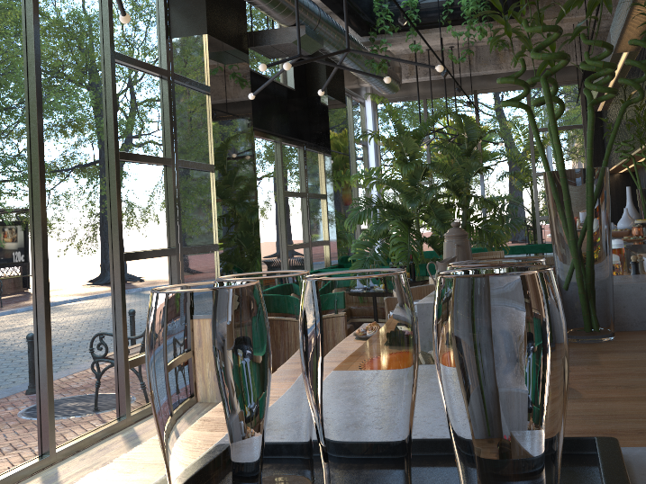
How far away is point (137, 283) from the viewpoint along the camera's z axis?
681 cm

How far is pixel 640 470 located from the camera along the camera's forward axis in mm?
763

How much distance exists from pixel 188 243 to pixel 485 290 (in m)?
6.95

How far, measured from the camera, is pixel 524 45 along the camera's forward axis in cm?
257

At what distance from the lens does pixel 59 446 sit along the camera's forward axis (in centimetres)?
575

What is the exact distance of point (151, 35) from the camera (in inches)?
284

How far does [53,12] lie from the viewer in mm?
5808

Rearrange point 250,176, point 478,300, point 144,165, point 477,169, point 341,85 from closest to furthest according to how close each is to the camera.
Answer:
1. point 478,300
2. point 144,165
3. point 250,176
4. point 477,169
5. point 341,85

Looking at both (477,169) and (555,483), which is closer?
(555,483)

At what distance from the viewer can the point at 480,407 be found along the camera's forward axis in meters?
0.59

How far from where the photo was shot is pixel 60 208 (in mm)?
5828

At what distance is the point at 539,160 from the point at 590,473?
14.3 meters

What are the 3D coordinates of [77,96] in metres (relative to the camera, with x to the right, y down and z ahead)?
(-1.84, -1.09, 6.06)

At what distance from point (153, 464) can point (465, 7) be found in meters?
9.33

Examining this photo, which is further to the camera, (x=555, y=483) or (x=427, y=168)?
(x=427, y=168)

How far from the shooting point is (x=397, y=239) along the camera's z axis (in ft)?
34.6

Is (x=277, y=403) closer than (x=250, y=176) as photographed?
Yes

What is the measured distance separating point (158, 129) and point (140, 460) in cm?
601

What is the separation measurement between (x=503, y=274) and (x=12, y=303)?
518cm

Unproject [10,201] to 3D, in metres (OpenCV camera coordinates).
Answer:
(-2.01, -0.27, 5.31)

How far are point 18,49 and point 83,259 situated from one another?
1.59m

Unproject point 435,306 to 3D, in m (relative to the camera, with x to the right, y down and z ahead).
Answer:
(0.09, 0.05, 0.63)

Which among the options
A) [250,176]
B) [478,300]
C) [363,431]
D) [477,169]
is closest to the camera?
[478,300]
